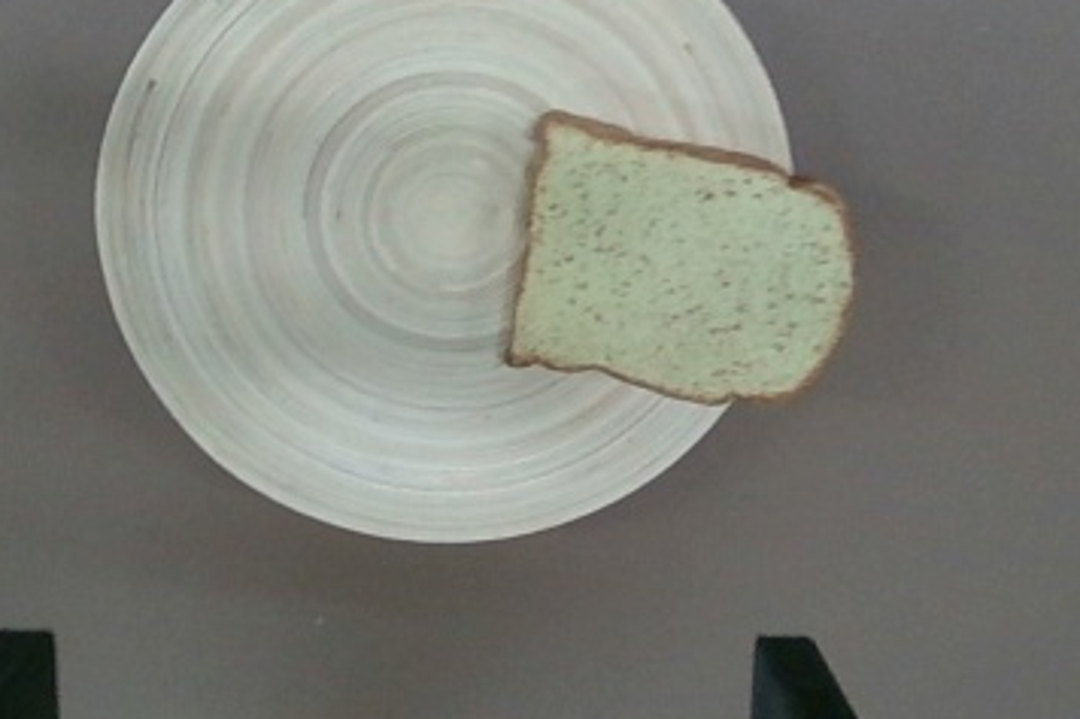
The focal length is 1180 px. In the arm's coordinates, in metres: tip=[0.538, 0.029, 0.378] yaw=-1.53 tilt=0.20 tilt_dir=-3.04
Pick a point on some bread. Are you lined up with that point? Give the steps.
Bread: at (690, 274)
Going straight down, the gripper lands at: (449, 112)
Gap right in the image ~ 0.101 m
Gap up in the image ~ -0.065 m
Image right, in the arm's axes = (cos(yaw), sin(yaw)) = (cos(-1.53), sin(-1.53)) = (0.041, -0.999)
Image up, in the arm's axes = (-sin(yaw), cos(yaw)) = (0.999, 0.041)
Move = gap right * image right + gap up * image up = 0.101 * (0.041, -0.999) + (-0.065) * (0.999, 0.041) = (-0.061, -0.104) m
Goal = tip + move = (0.538, 0.029) + (-0.061, -0.104) = (0.477, -0.075) m
Distance to move = sqrt((-0.061)**2 + (-0.104)**2) = 0.121 m
Lined up (within 0.02 m)? 0.121 >= 0.02, so no
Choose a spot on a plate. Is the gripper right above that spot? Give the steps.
Plate: at (326, 116)
Going straight down, the gripper lands at: (449, 112)
Gap right in the image ~ -0.054 m
Gap up in the image ~ 0.001 m
Image right, in the arm's axes = (cos(yaw), sin(yaw)) = (cos(-1.53), sin(-1.53)) = (0.041, -0.999)
Image up, in the arm's axes = (-sin(yaw), cos(yaw)) = (0.999, 0.041)
Move = gap right * image right + gap up * image up = -0.054 * (0.041, -0.999) + 0.001 * (0.999, 0.041) = (-0.001, 0.054) m
Goal = tip + move = (0.538, 0.029) + (-0.001, 0.054) = (0.537, 0.083) m
Distance to move = sqrt((-0.001)**2 + 0.054**2) = 0.054 m
Lined up (within 0.02 m)? 0.054 >= 0.02, so no
